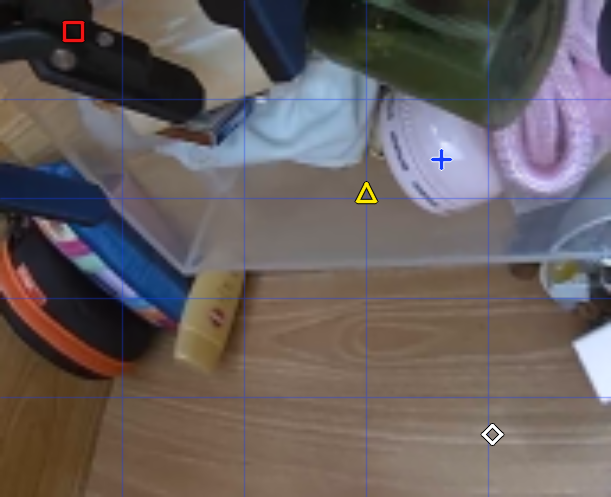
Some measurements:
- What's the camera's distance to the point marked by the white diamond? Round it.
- 28 cm.
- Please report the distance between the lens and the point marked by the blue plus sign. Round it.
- 18 cm.
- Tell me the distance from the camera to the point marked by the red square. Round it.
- 11 cm.
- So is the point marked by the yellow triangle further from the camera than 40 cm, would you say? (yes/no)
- No.
